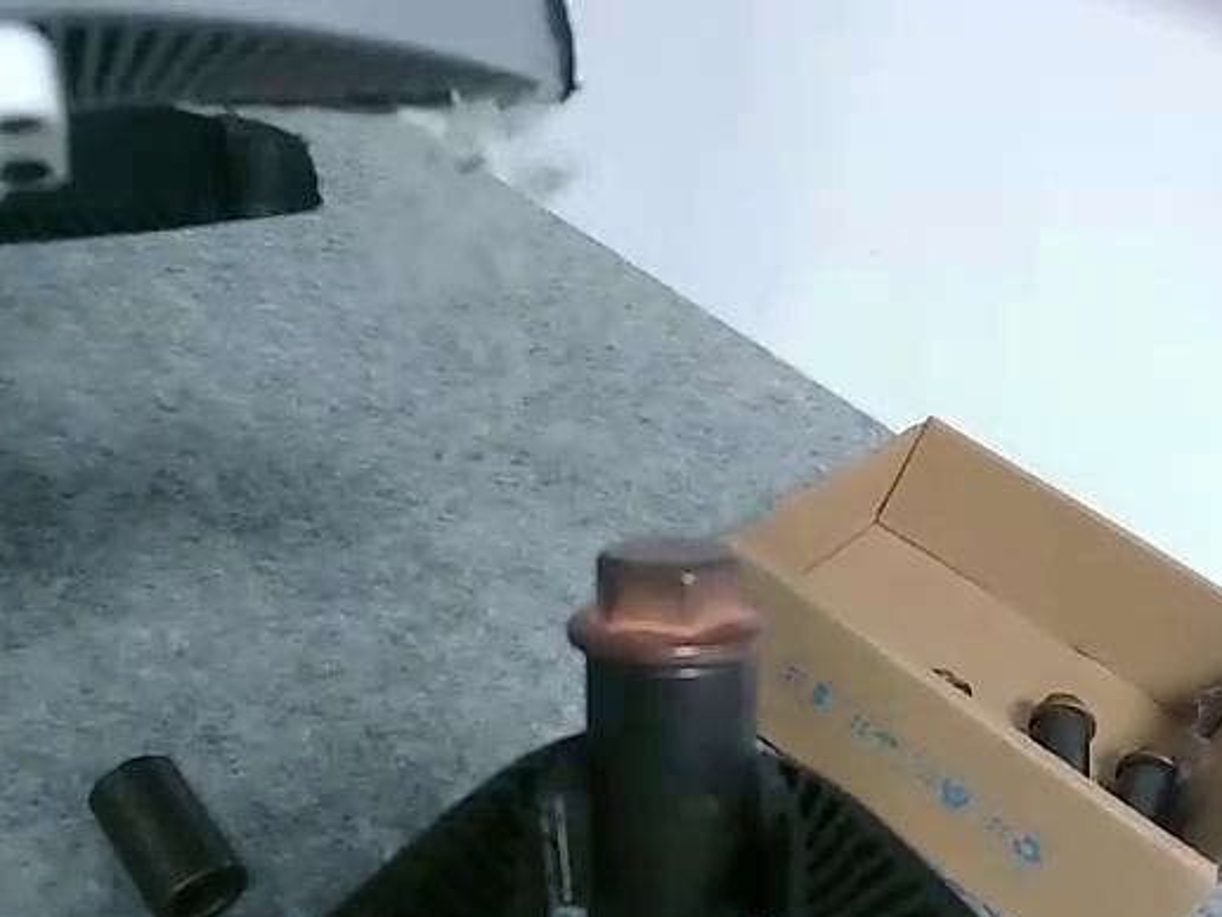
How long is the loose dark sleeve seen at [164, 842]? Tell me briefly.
around 3.8 cm
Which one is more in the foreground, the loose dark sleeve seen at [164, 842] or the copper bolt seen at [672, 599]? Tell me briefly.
Looks like the copper bolt.
